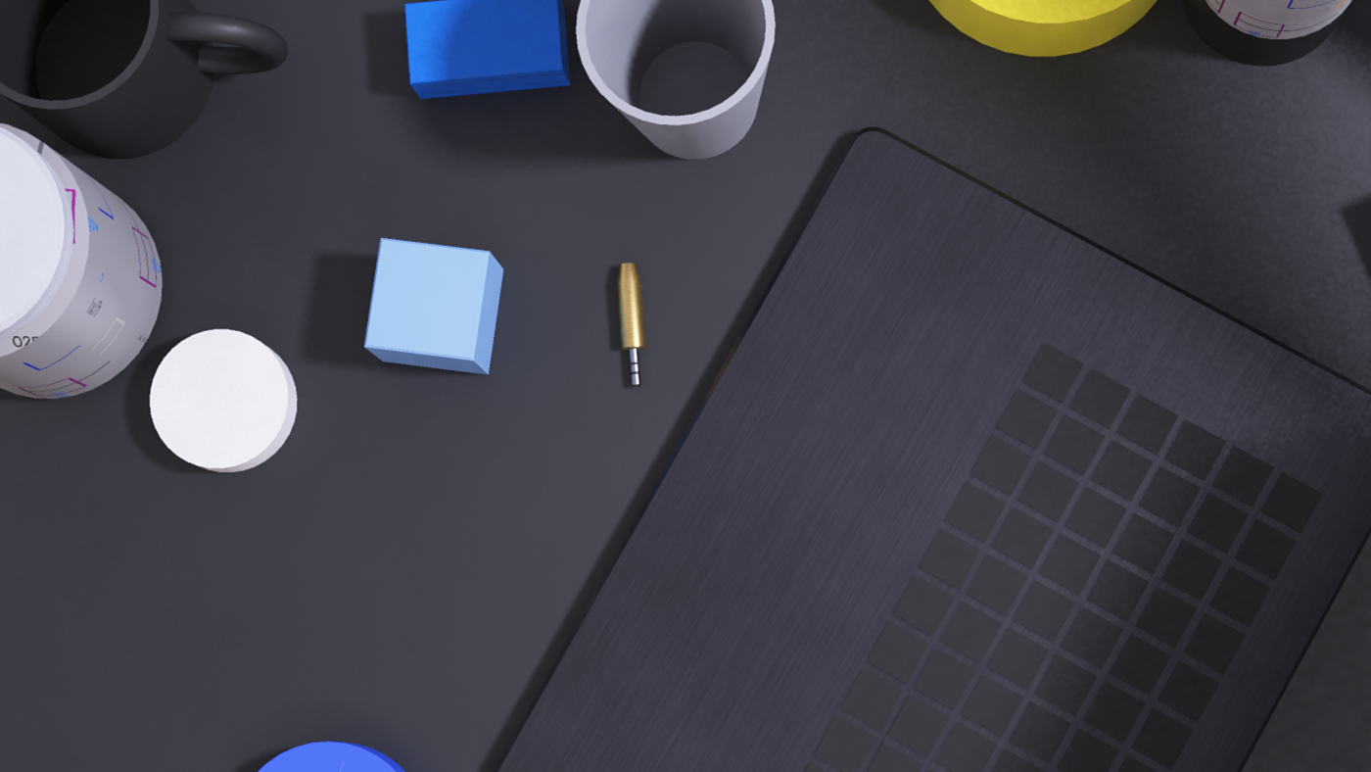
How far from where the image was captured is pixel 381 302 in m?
1.002

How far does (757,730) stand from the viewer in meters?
1.001

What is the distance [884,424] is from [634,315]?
9.9cm

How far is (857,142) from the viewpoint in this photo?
1.026m

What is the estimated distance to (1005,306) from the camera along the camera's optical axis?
1.015 m

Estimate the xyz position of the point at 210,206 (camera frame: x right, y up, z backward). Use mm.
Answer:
(-177, 67, -1052)

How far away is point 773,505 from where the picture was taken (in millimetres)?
1011

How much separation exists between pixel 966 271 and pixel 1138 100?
0.092 metres

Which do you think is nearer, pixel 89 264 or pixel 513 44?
pixel 89 264

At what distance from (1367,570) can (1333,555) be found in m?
0.032

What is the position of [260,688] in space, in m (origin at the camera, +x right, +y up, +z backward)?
(-0.154, -0.110, -1.028)

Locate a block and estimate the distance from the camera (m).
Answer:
(434,306), 1.001 m

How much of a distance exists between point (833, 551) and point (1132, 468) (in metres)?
0.110

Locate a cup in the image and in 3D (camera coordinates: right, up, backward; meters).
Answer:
(680, 67), at (-0.002, 0.117, -1.042)

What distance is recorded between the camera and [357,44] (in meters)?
1.056

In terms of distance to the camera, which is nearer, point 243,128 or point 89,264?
point 89,264

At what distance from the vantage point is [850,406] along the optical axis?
3.326ft

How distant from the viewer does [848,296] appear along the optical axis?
1.019 m
